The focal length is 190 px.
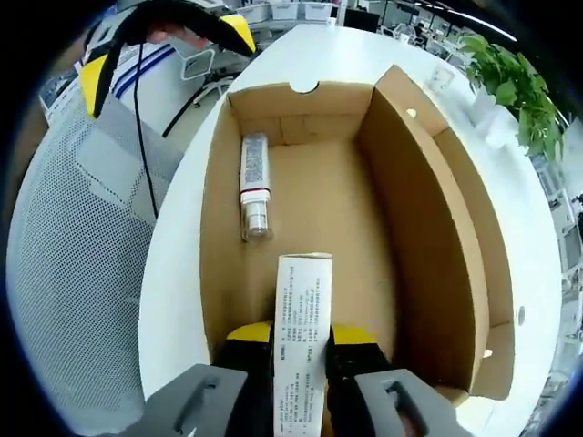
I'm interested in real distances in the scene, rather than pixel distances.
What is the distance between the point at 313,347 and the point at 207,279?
0.064m

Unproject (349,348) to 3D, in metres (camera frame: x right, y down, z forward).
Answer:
(0.022, 0.052, 0.075)

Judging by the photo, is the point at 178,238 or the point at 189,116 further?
the point at 189,116

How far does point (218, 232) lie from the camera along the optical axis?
0.116 metres

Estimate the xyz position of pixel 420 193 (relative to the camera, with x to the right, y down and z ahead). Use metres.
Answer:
(0.095, -0.033, 0.130)

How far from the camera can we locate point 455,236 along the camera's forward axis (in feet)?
0.327

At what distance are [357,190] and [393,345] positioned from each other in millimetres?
165

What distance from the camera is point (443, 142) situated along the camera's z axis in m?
0.205

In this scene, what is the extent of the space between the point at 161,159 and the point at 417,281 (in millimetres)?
334

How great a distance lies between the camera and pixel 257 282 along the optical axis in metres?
0.166

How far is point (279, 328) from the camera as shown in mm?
85

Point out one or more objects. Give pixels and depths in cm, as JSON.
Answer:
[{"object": "bottle", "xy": [254, 187], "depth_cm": 16.8}, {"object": "white carton", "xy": [301, 328], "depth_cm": 8.6}]

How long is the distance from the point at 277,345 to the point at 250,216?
0.113 m

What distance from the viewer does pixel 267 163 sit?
182 millimetres

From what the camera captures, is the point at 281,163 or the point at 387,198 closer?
the point at 387,198

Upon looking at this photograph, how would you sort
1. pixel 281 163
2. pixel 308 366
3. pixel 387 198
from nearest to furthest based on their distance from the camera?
1. pixel 308 366
2. pixel 387 198
3. pixel 281 163

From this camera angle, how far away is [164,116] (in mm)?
1192

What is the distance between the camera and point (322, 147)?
220mm
